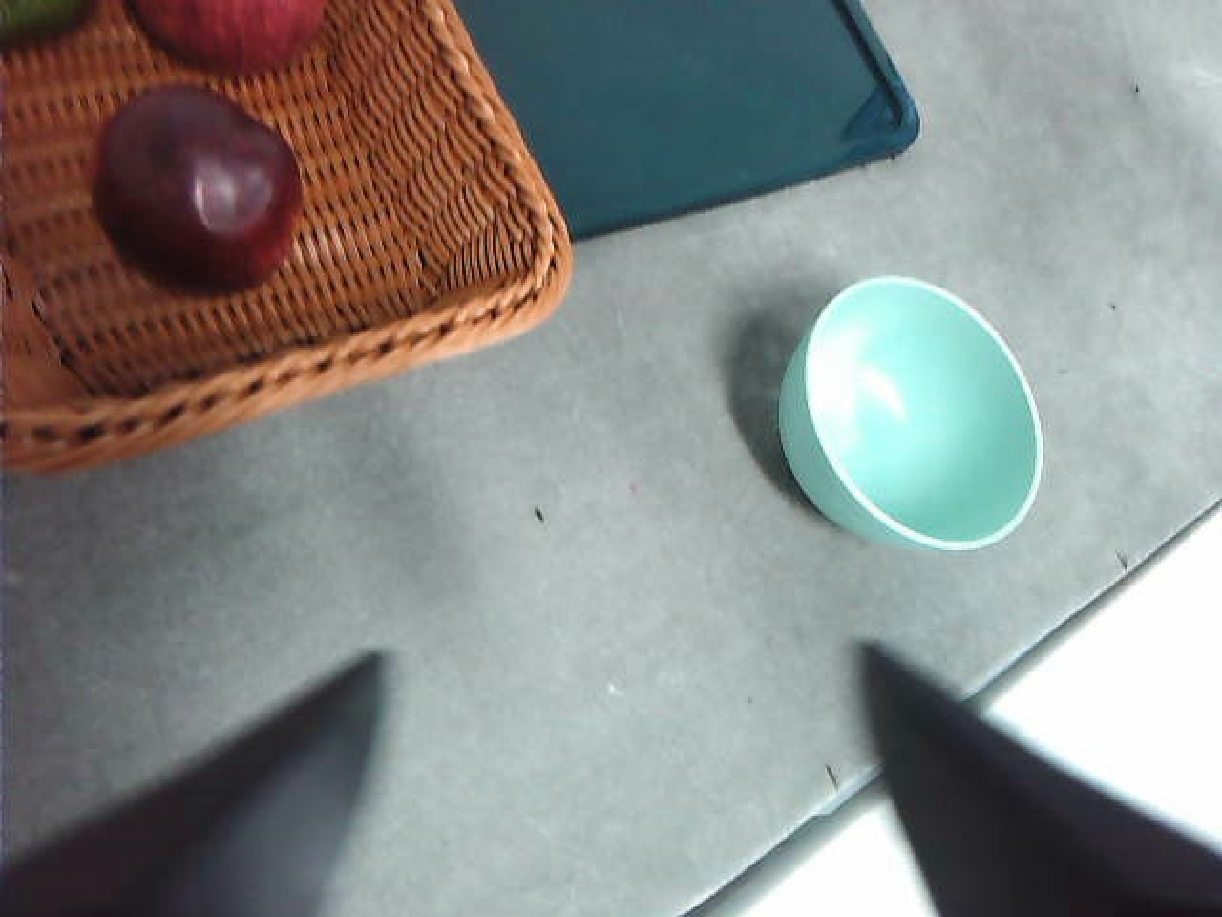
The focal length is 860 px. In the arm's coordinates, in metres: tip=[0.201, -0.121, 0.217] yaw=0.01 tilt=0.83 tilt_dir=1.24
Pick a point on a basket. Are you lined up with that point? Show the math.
Basket: pixel (430, 249)
Spot straight below the gripper: (427, 771)
Offset right in the image ~ -0.019 m
Offset up in the image ~ 0.190 m
Image right, in the arm's axes = (cos(yaw), sin(yaw)) = (cos(0.01), sin(0.01)) = (1.000, 0.010)
Image up, in the arm's axes = (-sin(yaw), cos(yaw)) = (-0.010, 1.000)
Move = offset right * image right + offset up * image up = -0.019 * (1.000, 0.010) + 0.190 * (-0.010, 1.000) = (-0.021, 0.190) m
Target = tip + move = (0.201, -0.121) + (-0.021, 0.190) = (0.180, 0.069) m
Distance to move = sqrt((-0.021)**2 + 0.190**2) = 0.191 m
Lined up (within 0.02 m)? 0.191 >= 0.02, so no
